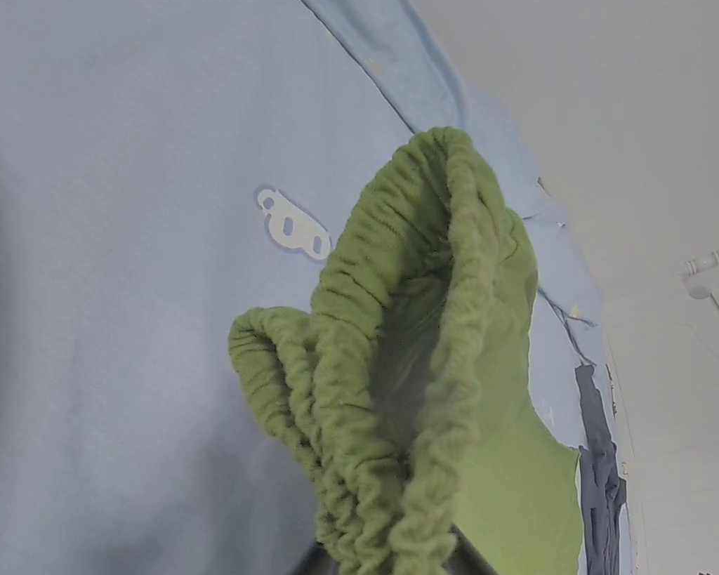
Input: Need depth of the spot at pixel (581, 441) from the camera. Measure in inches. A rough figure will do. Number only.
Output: 20
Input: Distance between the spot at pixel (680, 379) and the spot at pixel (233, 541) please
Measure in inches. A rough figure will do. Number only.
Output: 51
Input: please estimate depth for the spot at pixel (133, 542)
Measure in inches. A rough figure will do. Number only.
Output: 3
